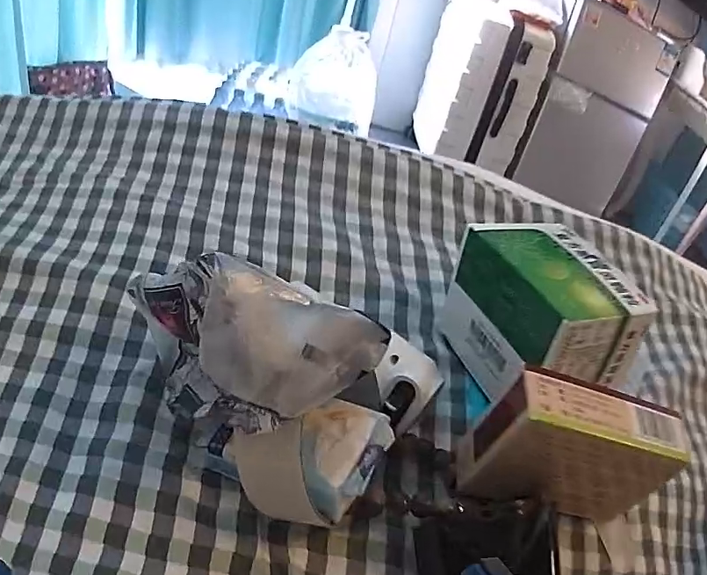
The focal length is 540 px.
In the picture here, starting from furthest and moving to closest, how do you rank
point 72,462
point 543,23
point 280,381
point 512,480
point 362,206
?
point 543,23 > point 362,206 > point 512,480 > point 72,462 > point 280,381

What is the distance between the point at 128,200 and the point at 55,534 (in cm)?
22.2

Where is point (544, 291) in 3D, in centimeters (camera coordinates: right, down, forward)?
(9.2, -0.2, 25.2)

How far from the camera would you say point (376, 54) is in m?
1.874

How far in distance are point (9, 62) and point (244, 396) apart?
1279mm

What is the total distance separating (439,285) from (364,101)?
1.307 m

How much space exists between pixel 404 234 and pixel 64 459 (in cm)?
26.5

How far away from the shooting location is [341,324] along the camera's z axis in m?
0.184

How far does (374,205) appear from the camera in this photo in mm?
393

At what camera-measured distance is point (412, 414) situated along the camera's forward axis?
252 millimetres

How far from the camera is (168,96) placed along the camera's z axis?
1.695m

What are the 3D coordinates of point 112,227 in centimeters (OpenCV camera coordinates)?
(-14.7, -4.2, 31.5)

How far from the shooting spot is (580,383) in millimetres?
228

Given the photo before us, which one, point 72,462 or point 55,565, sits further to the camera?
point 72,462

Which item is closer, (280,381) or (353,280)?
(280,381)

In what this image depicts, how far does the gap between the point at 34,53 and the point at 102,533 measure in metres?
1.608

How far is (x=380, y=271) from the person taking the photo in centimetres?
34.7

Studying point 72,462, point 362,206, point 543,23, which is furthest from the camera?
point 543,23

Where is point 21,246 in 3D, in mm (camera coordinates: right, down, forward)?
(-195, -33, 282)

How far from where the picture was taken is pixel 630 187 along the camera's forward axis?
6.708ft

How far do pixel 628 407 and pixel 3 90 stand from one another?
1344mm

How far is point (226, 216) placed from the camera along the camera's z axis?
0.346 meters

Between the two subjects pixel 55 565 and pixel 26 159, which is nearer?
pixel 55 565
